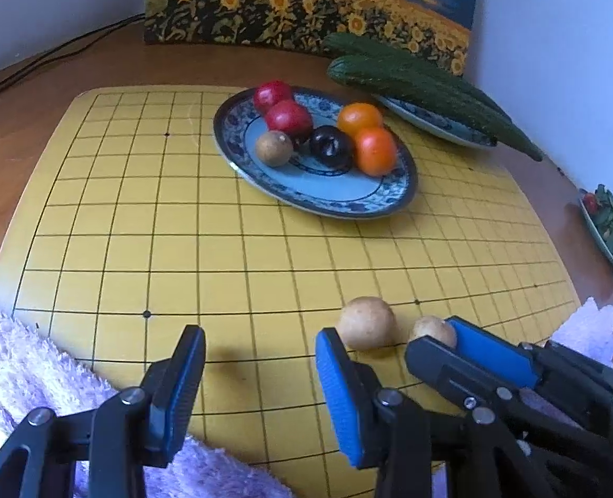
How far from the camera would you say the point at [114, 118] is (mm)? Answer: About 198 millimetres from the camera.
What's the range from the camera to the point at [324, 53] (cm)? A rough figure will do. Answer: Somewhere near 38 centimetres.
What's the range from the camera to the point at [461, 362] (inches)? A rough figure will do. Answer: Roughly 4 inches.
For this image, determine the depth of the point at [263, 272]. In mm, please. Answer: The camera is 157 millimetres from the point at [263, 272].
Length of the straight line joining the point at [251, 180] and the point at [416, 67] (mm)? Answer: It comes to 287 millimetres.
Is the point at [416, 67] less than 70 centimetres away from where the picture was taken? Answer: Yes
